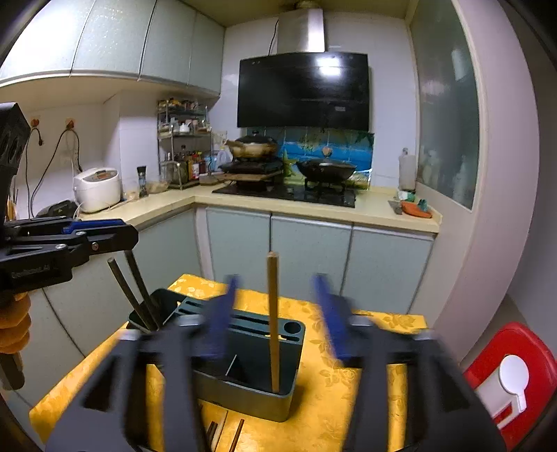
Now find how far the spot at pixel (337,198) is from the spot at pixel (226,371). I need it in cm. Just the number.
96
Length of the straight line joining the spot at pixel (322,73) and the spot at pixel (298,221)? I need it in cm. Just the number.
91
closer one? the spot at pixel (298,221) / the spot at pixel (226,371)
spot at pixel (226,371)
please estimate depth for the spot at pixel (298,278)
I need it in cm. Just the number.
103
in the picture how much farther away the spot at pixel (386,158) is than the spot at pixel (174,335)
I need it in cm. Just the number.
111
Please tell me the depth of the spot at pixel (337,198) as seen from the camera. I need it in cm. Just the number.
104
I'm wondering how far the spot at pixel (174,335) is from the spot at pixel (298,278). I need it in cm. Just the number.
99
